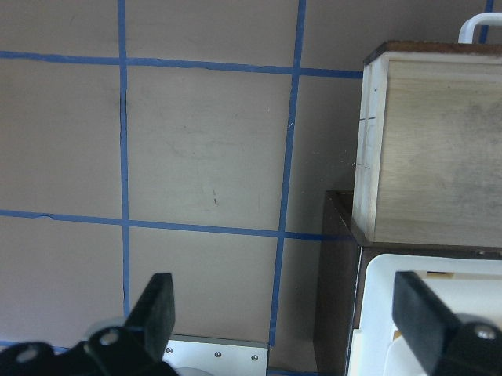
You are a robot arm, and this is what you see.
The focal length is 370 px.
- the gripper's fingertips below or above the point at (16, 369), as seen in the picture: above
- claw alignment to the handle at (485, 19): 0.195 m to the right and 0.154 m up
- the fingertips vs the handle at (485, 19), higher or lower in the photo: lower
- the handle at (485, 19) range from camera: 0.338 m
